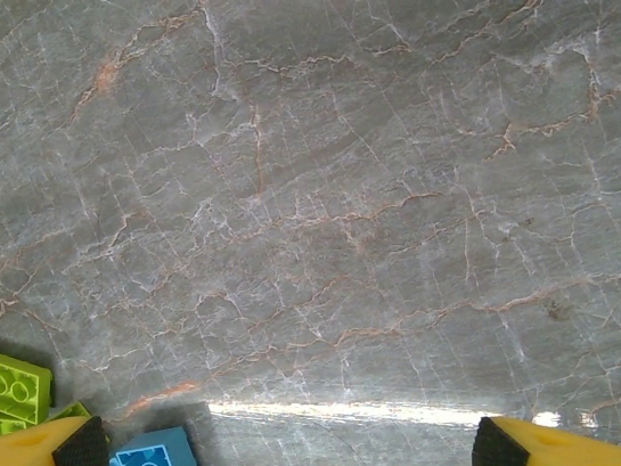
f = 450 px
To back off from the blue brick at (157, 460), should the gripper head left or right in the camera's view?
Right

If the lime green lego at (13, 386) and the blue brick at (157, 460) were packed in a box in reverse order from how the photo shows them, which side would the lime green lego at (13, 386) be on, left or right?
Right

